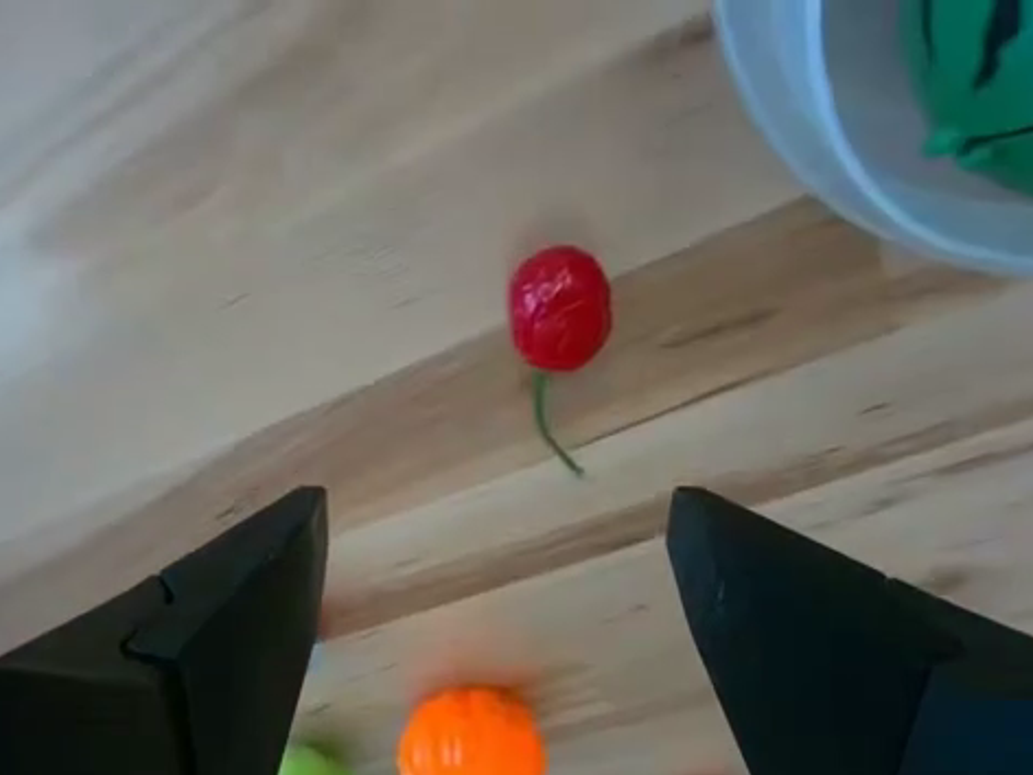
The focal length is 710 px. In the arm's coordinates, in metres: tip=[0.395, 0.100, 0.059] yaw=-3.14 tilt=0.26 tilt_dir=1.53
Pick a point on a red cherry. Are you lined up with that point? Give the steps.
Red cherry: pixel (559, 309)
Where the gripper would land: (497, 314)
Gap right in the picture: about 0.012 m
Gap up in the picture: about 0.010 m
Picture right, in the arm's axes = (cos(yaw), sin(yaw)) = (cos(-3.14), sin(-3.14)) = (-1.000, -0.002)
Picture up, in the arm's axes = (-sin(yaw), cos(yaw)) = (0.002, -1.000)
Move = gap right * picture right + gap up * picture up = 0.012 * (-1.000, -0.002) + 0.010 * (0.002, -1.000) = (-0.012, -0.010) m
New position = tip + move = (0.395, 0.100) + (-0.012, -0.010) = (0.383, 0.090) m
Distance to move = sqrt((-0.012)^2 + (-0.010)^2) = 0.016 m
Lined up (within 0.02 m)? 0.016 < 0.02, so yes
